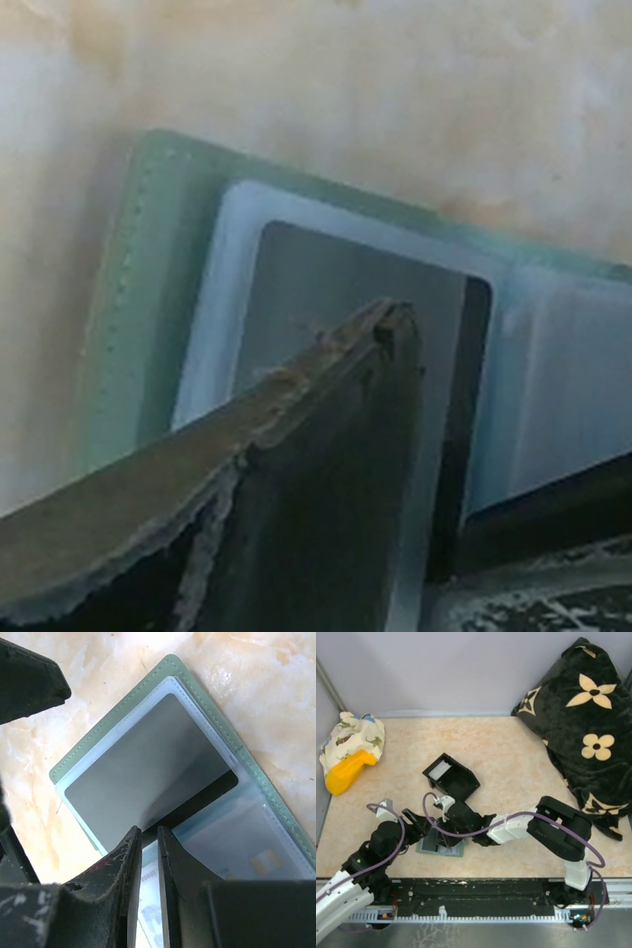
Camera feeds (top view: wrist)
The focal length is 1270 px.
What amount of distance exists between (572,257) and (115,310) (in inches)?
3.45

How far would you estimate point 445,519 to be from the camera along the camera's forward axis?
231mm

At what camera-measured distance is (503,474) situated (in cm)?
23.8

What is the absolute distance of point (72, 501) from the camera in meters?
0.10

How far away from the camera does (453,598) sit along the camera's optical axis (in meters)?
0.21

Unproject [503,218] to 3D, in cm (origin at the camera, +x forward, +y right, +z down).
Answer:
(24.6, 3.6, -1.8)

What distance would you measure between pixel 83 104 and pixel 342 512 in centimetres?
11.0

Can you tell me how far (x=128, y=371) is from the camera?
211 millimetres

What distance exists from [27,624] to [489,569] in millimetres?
147

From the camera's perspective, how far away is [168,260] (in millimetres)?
211

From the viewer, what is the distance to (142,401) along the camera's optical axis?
0.21 meters

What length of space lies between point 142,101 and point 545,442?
0.311ft

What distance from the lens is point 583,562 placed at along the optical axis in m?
0.20

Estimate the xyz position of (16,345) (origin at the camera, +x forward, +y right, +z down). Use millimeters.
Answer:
(209, -42, 4)

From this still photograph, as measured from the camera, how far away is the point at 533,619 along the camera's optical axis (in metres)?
0.21

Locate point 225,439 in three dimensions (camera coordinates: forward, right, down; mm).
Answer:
(110, -7, 10)
